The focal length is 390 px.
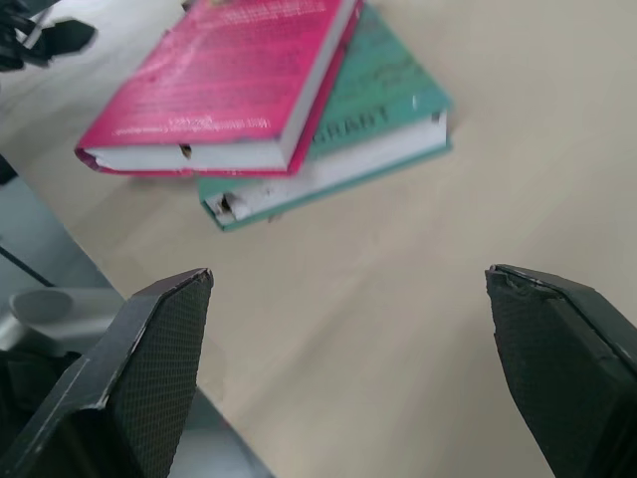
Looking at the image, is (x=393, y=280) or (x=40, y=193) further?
(x=40, y=193)

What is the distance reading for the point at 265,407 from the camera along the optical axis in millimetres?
173

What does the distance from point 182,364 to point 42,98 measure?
0.51m

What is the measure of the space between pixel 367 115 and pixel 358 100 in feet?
0.05

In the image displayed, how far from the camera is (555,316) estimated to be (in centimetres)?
6.9

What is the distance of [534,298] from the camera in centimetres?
7.7

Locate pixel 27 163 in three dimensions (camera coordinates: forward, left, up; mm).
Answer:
(374, 276, 73)

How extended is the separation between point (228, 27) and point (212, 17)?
0.03 metres

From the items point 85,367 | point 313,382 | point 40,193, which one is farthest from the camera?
point 40,193

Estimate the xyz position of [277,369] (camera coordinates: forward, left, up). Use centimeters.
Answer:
(18.0, 1.7, -6.0)

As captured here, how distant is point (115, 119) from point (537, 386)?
0.28 m

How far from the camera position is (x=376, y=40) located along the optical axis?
0.28 m

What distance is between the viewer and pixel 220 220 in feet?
0.82

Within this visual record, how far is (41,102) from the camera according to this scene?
44.2 cm

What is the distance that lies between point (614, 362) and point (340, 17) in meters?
0.28

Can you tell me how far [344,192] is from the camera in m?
0.23

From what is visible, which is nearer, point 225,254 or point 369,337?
point 369,337

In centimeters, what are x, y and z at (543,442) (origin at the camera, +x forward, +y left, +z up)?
(7.3, -4.4, -3.8)

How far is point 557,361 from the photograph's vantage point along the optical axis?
6.9 cm

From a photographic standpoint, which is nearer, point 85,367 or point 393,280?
point 85,367

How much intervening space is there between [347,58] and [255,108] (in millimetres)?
90

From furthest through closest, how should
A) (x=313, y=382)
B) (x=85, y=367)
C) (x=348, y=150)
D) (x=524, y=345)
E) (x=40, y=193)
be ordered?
(x=40, y=193) > (x=348, y=150) > (x=313, y=382) > (x=524, y=345) > (x=85, y=367)

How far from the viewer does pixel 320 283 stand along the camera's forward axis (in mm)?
201
